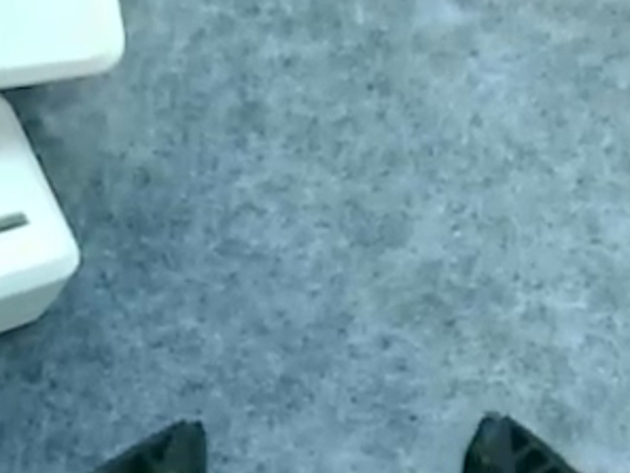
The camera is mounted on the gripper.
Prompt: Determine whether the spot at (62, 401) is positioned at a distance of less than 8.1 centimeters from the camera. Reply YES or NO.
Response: NO

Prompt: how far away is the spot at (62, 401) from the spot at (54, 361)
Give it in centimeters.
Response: About 0.7 centimeters apart.

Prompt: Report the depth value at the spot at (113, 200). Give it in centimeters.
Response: 16.3 centimeters or so.

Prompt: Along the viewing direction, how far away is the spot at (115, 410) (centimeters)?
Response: Depth: 15.8 centimeters.

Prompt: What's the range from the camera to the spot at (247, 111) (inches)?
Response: Depth: 6.6 inches.

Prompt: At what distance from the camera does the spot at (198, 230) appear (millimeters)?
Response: 164 millimeters.

